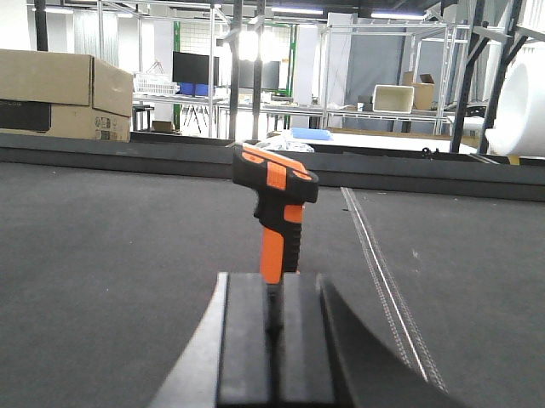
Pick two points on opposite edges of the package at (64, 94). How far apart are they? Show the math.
Real size ≈ 20.8 cm
Opposite edges: (62, 136), (67, 54)
Size in the image = √((67 − 62)² + (136 − 54)²) = 82 px
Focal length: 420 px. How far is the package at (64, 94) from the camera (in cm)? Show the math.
Distance = focal length × real size / size in the image = 420 × 20.8 / 82 = 106.5 cm
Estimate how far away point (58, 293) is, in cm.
47.1
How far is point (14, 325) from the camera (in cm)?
40.6
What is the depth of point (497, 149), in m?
1.514
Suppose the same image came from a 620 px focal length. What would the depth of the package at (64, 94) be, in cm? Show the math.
Distance = focal length × real size / size in the image = 620 × 20.8 / 82 = 157.3 cm
